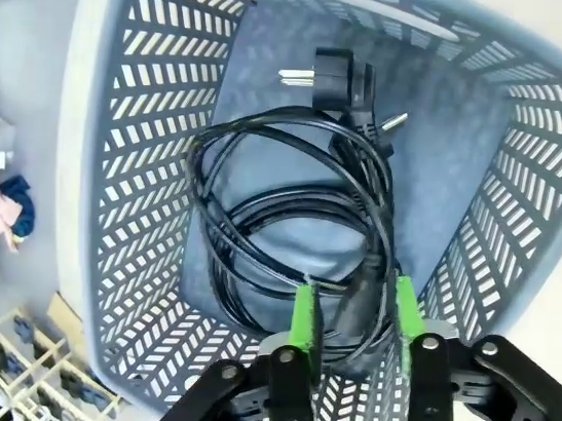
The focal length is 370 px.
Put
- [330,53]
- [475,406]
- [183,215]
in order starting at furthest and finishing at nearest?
[183,215]
[330,53]
[475,406]

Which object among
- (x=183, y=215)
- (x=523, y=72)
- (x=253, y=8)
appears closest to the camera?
(x=523, y=72)

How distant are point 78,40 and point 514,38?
175.0cm

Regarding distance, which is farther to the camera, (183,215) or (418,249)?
(183,215)

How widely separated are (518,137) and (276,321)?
247 millimetres

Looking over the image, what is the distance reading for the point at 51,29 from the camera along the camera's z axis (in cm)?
142.1

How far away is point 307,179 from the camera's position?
10.74 inches

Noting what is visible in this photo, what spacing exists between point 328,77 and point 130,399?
271mm

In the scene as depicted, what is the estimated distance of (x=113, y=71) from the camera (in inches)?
6.58

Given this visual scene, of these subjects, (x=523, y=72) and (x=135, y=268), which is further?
(x=135, y=268)

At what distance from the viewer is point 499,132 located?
0.705 ft

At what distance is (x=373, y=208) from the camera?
8.14 inches

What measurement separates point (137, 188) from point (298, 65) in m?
0.137

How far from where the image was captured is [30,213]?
1886mm

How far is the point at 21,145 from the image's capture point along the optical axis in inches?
69.06

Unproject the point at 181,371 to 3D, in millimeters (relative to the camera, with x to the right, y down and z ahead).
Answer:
(-85, 134, 287)

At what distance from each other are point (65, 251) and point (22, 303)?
1028 mm

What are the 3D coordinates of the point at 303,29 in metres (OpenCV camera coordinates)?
(0.014, -0.125, 0.236)

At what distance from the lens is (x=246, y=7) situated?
0.240 meters

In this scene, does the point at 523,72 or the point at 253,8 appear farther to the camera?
the point at 253,8

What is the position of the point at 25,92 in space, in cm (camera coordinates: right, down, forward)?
(-139.1, -64.2, 161.5)

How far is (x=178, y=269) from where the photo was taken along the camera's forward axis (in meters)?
0.338

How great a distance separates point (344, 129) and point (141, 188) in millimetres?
137
